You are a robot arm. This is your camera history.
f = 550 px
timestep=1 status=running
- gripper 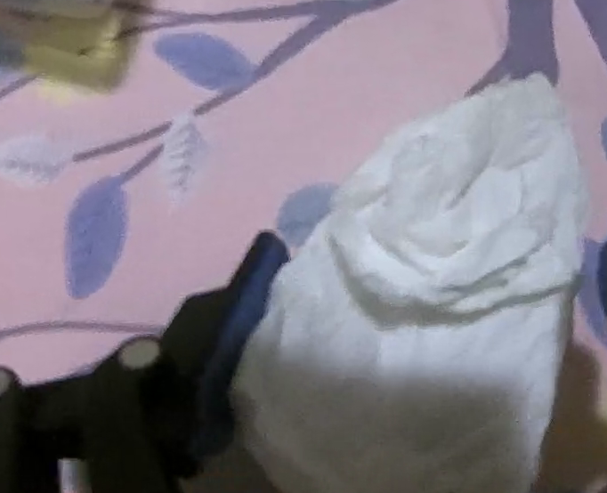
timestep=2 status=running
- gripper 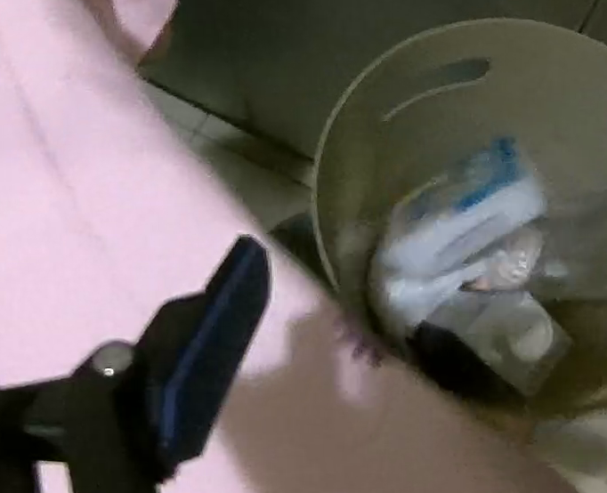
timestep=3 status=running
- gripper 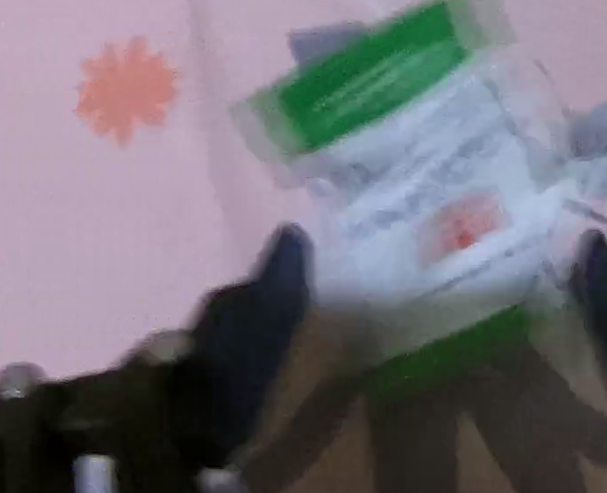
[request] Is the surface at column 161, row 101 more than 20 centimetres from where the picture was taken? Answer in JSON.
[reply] {"estimate": false}
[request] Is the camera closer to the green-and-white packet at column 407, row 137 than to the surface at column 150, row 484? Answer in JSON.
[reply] {"estimate": false}
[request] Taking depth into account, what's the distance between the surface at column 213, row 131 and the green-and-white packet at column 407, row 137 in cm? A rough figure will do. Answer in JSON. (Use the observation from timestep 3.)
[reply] {"estimate_cm": 5}
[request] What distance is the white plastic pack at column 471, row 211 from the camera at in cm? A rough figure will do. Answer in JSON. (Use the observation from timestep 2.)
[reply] {"estimate_cm": 29}
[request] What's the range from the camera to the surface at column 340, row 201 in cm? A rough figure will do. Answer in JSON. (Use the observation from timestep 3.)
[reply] {"estimate_cm": 13}
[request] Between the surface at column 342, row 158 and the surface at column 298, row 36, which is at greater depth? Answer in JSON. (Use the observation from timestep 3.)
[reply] {"estimate": "surface at column 298, row 36"}
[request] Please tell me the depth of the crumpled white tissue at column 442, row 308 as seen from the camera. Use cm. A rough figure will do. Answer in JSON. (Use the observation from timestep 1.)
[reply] {"estimate_cm": 10}
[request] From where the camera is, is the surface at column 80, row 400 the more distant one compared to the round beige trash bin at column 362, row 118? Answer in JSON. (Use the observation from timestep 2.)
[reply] {"estimate": false}
